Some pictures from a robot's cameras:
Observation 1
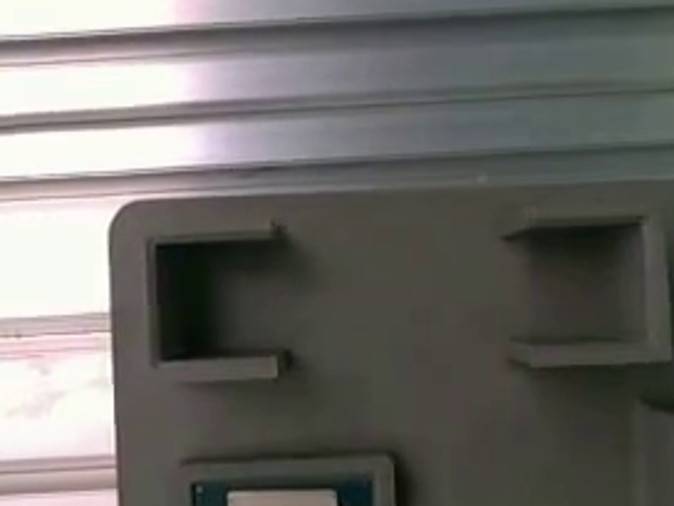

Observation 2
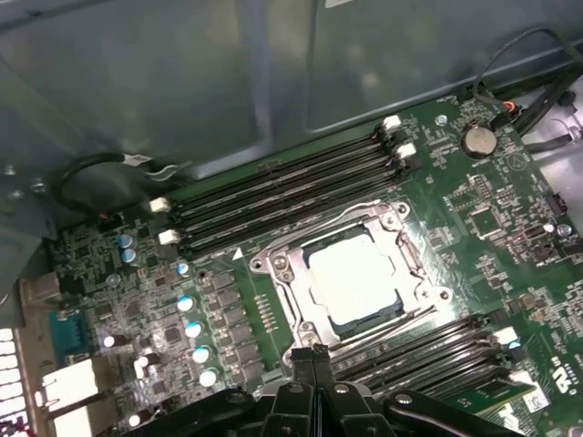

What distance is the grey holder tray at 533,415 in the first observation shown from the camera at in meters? 0.271
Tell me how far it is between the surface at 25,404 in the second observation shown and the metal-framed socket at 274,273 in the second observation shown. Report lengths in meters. 0.129
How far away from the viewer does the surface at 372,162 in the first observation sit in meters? 0.280
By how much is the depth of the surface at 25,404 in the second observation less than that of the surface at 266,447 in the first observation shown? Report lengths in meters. 0.111
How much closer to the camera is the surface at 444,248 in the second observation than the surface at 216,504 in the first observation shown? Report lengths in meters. 0.039
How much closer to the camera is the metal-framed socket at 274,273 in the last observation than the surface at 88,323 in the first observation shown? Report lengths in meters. 0.070
